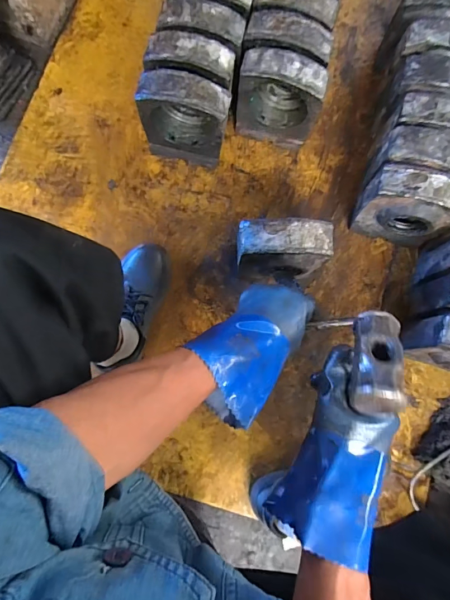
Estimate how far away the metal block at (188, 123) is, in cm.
74.1
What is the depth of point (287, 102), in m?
0.725
